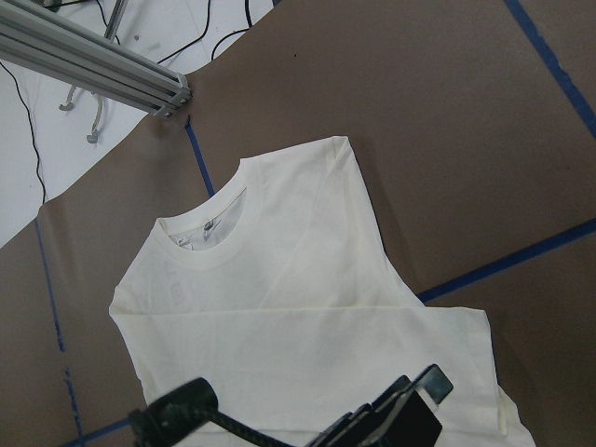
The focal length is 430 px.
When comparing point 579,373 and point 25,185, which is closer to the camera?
point 579,373

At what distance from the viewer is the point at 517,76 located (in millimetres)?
398

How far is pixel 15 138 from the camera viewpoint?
3.476 ft

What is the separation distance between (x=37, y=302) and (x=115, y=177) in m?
0.292

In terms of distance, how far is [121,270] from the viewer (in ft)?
2.165

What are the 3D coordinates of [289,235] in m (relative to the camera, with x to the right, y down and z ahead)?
(-0.012, 0.015, 0.511)

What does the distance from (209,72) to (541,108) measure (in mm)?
415

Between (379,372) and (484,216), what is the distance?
0.186 metres

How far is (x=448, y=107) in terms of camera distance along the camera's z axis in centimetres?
42.8

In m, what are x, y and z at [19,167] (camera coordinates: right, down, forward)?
(-0.677, -0.133, 1.038)

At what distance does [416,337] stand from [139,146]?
1.607ft

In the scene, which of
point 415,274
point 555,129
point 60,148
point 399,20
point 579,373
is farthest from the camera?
point 60,148

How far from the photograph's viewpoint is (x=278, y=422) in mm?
494

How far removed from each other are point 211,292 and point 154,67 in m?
0.298

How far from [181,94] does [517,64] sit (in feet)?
1.354

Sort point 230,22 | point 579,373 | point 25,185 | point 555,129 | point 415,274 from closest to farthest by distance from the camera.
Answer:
point 579,373
point 555,129
point 415,274
point 230,22
point 25,185

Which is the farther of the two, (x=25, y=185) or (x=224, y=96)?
(x=25, y=185)

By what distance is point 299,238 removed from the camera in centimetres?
50.4

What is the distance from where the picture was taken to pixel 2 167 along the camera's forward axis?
108.1 cm

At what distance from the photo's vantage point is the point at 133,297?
640mm

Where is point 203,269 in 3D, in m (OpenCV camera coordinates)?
(-0.128, 0.063, 0.575)

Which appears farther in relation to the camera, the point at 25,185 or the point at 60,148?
the point at 25,185

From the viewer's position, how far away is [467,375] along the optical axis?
1.297 feet
